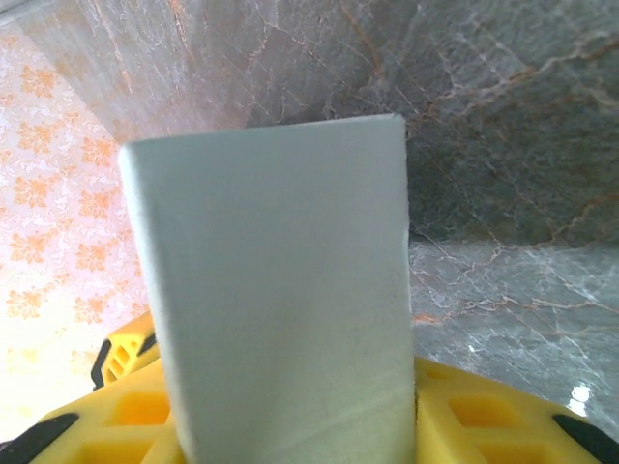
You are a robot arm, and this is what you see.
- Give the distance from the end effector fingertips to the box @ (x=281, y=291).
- Around 0.045 m to the box @ (x=281, y=291).
